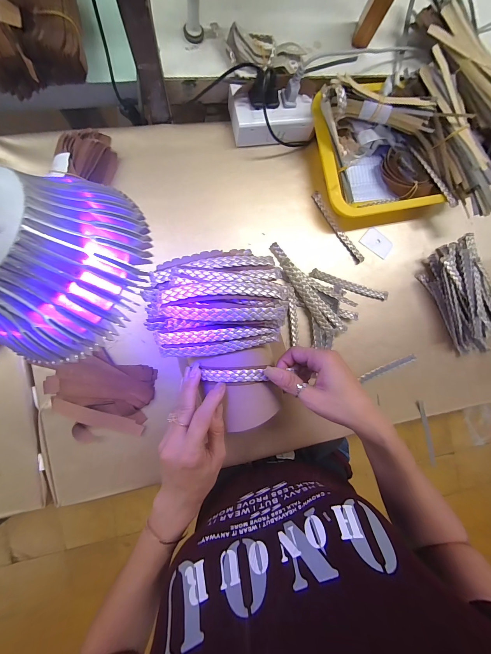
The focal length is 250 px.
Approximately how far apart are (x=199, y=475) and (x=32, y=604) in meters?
1.382

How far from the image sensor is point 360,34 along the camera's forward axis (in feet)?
1.201

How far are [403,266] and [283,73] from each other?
0.344m

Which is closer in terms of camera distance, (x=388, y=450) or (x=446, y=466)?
(x=388, y=450)

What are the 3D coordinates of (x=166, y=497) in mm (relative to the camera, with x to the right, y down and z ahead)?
(-84, 182, 267)

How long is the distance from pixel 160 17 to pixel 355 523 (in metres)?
0.653

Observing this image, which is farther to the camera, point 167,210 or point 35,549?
point 35,549

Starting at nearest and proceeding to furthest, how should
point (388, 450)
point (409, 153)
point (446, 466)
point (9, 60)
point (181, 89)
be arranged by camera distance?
point (388, 450) → point (9, 60) → point (181, 89) → point (409, 153) → point (446, 466)

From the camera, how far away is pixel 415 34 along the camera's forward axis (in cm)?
37.9

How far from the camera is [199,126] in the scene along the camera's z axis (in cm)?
39.0

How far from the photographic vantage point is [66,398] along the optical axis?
0.340 meters

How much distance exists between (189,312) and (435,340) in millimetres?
422

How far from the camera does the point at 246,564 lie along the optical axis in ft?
0.686

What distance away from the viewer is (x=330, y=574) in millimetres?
186

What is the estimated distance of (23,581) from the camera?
3.104 ft

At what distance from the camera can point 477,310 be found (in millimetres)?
384

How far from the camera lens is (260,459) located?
40.0cm

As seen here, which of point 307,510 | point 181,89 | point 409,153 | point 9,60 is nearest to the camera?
point 307,510

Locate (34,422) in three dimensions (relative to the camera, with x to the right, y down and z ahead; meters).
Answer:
(-0.298, 0.134, 0.353)

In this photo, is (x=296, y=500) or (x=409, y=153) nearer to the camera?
(x=296, y=500)

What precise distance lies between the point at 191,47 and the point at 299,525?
0.604 m

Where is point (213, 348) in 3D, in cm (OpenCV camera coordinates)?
(-3.4, 2.3, 26.4)

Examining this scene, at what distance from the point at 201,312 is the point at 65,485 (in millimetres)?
339
